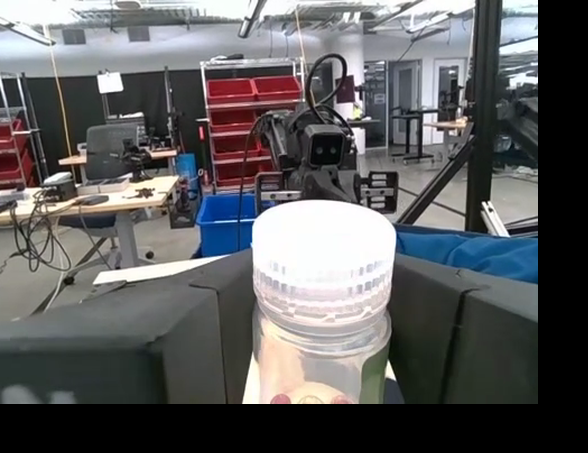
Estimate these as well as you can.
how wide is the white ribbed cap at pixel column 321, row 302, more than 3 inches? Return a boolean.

False

